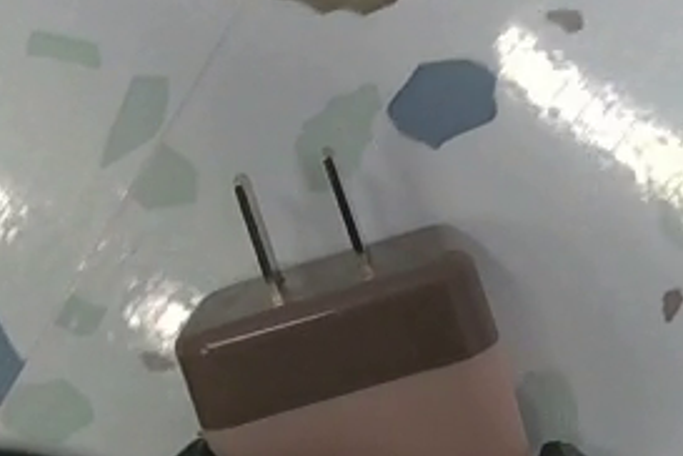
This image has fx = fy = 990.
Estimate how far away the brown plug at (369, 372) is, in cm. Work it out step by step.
Real span ≈ 4.0 cm
Endpoints: (201, 429), (495, 331)
Span in pixels = sqrt((495 - 201)^2 + (429 - 331)^2) = 310 px
Depth = focal length * real span / span in pixels = 990 * 4.0 / 310 = 12.8 cm
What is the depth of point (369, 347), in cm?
12.4
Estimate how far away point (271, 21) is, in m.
0.140
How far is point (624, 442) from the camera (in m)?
0.157
